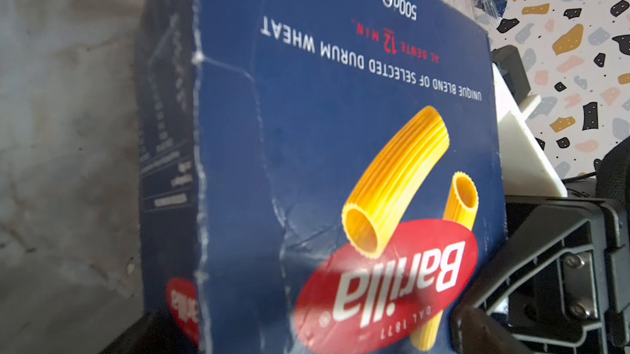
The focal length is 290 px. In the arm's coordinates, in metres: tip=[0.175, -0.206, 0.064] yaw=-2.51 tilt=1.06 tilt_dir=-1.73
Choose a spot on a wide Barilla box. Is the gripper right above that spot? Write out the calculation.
Wide Barilla box: at (321, 188)
Where the gripper would land: (318, 325)
Gap right in the picture ≈ -0.020 m
Gap up in the picture ≈ 0.040 m
Picture right, in the arm's axes = (cos(yaw), sin(yaw)) = (cos(-2.51), sin(-2.51)) = (-0.807, -0.590)
Picture up, in the arm's axes = (-sin(yaw), cos(yaw)) = (0.590, -0.807)
Move = gap right × picture right + gap up × picture up = -0.020 × (-0.807, -0.590) + 0.040 × (0.590, -0.807) = (0.040, -0.020) m
New position = tip + move = (0.175, -0.206) + (0.040, -0.020) = (0.215, -0.226) m
Distance to move = √(0.040² + (-0.020)²) = 0.045 m
Lined up (within 0.02 m)? 0.045 ≥ 0.02, so no
